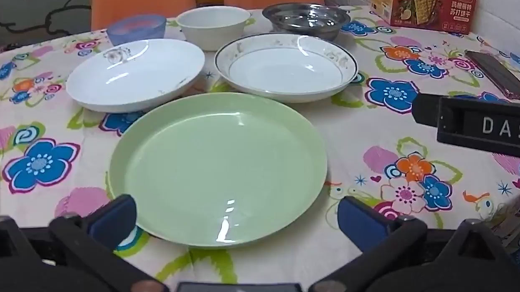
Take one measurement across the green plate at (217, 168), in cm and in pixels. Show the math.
Physical span ≈ 17.9 cm
Opposite edges: (108, 170), (327, 170)
Apparent span = 327 - 108 = 219 px
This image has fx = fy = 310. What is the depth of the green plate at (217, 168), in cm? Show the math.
Depth = focal length × physical span / apparent span = 310 × 17.9 / 219 = 25.3 cm
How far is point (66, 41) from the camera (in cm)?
54.9
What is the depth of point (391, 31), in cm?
55.0
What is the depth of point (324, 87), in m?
0.36
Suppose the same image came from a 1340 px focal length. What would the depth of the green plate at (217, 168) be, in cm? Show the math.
Depth = focal length × physical span / apparent span = 1340 × 17.9 / 219 = 109.5 cm
